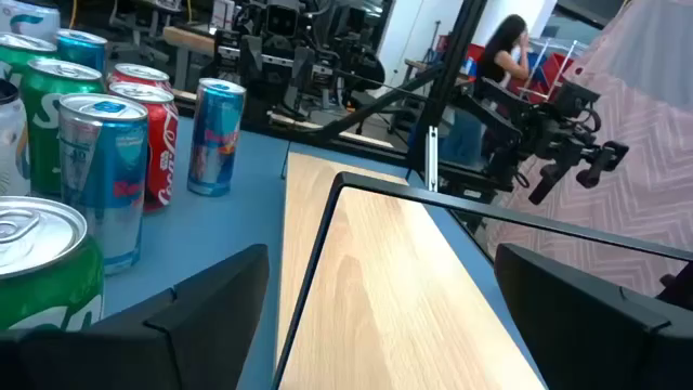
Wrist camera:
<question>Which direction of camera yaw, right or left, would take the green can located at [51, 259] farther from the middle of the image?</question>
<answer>right</answer>
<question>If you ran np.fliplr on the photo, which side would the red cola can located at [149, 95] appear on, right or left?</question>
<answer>right</answer>
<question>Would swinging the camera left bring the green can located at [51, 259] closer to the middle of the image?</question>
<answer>yes</answer>
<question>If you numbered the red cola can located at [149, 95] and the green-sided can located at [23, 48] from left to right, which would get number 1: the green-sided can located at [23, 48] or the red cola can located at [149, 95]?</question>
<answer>the green-sided can</answer>
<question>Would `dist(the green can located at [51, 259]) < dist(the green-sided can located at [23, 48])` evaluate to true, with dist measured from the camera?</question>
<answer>yes</answer>
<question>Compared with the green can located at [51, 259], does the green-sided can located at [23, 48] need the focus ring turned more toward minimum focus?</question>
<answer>no</answer>
